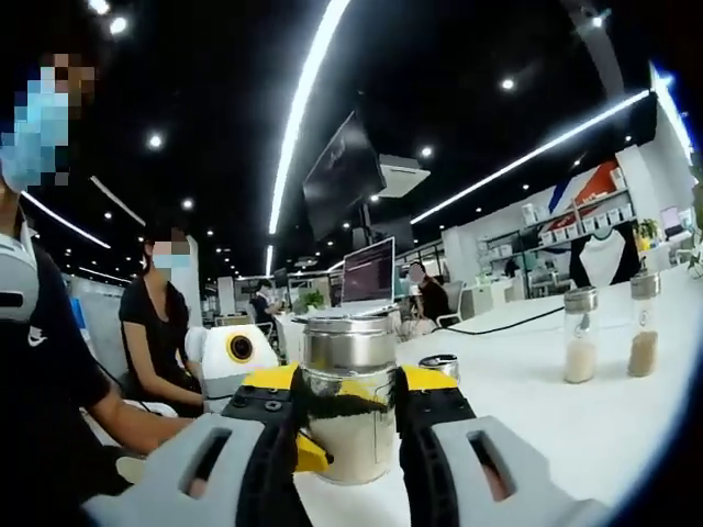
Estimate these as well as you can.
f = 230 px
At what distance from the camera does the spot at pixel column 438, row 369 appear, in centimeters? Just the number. 19.7
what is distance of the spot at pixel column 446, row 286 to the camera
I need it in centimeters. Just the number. 247.4
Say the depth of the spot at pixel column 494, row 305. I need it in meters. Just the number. 2.848
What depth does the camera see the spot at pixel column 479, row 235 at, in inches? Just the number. 199.8
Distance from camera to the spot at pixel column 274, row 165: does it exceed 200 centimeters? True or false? True
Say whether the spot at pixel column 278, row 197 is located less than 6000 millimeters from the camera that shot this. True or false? True
